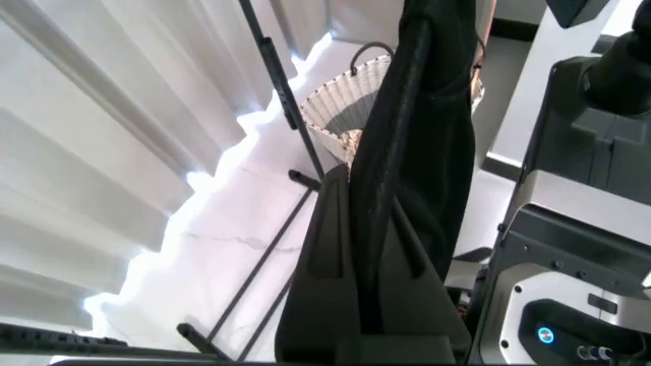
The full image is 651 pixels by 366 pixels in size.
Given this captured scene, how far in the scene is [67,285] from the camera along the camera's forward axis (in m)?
1.006

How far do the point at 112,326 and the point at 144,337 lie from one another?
13.0 centimetres

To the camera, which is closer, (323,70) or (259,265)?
(259,265)

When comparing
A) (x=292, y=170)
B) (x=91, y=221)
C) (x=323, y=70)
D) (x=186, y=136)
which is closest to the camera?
(x=91, y=221)

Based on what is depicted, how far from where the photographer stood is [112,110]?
914 millimetres

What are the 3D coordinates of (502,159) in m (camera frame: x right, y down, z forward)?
(0.689, -0.103, 1.256)

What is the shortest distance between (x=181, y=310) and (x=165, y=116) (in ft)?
2.346

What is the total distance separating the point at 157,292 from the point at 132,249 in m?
0.242

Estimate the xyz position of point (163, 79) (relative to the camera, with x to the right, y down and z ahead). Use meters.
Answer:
(-0.487, -0.326, 1.003)

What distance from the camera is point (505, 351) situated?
330 millimetres

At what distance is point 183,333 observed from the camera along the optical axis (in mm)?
1161

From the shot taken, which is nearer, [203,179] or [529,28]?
[203,179]

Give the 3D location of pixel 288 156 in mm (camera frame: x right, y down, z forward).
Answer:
(-155, -136, 1500)

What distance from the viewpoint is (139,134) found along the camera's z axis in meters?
1.013

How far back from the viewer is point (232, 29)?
114.5 cm

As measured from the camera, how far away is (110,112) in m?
0.914

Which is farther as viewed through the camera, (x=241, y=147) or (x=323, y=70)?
(x=323, y=70)

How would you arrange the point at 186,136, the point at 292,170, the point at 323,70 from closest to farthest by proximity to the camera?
the point at 186,136
the point at 292,170
the point at 323,70

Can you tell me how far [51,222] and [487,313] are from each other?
105.8cm

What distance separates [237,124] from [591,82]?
114.0 cm

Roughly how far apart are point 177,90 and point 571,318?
1.118 m

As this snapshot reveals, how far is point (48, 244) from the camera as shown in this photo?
908mm

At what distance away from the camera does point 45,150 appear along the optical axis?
2.661 feet
